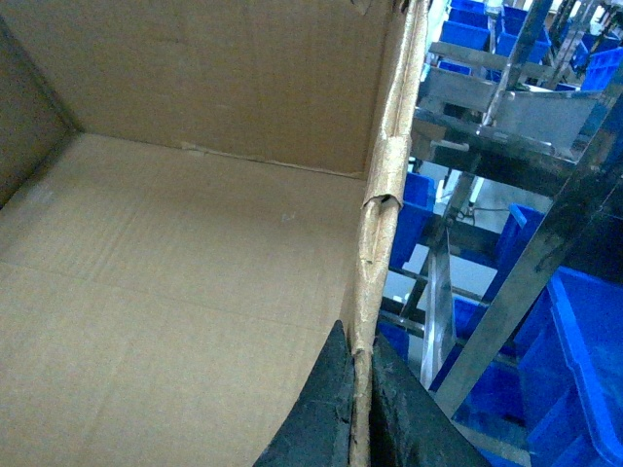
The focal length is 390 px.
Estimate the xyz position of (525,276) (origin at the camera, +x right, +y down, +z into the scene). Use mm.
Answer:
(207, 35, 389)

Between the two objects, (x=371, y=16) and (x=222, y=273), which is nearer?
(x=371, y=16)

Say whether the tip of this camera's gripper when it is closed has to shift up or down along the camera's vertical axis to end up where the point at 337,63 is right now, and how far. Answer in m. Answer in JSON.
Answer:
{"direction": "up", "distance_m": 0.140}

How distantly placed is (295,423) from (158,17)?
10.85 inches

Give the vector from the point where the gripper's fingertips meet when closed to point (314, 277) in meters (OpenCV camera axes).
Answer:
(-0.012, 0.004, 0.191)

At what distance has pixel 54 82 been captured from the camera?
1.062ft

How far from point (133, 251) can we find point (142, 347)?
0.081 meters

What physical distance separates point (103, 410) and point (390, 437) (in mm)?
236

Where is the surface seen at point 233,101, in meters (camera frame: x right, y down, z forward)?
(-0.066, -0.109, 0.302)

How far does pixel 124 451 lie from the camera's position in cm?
22.7

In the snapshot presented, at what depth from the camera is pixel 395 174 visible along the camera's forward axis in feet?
0.346

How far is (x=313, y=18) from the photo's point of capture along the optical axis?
0.769 ft

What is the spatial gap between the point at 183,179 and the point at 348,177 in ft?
0.475

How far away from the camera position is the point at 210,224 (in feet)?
1.044

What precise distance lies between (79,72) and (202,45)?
0.398 ft

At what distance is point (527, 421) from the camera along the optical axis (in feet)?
1.901

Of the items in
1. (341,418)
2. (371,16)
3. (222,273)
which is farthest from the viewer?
(222,273)

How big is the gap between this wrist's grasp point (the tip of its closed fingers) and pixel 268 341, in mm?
175

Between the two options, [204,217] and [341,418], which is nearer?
[341,418]

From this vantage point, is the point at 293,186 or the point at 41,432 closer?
the point at 41,432

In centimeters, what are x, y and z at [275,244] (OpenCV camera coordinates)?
(-3.4, 0.2, 30.9)

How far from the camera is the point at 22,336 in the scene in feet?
0.865

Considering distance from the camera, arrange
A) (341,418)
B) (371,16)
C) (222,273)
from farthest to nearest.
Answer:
(222,273), (371,16), (341,418)

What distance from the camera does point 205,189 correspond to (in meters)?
0.337

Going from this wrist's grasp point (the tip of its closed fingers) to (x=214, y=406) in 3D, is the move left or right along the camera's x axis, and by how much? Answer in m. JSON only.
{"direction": "left", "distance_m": 0.074}

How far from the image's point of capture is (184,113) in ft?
1.064

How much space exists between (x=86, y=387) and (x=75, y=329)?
0.141 ft
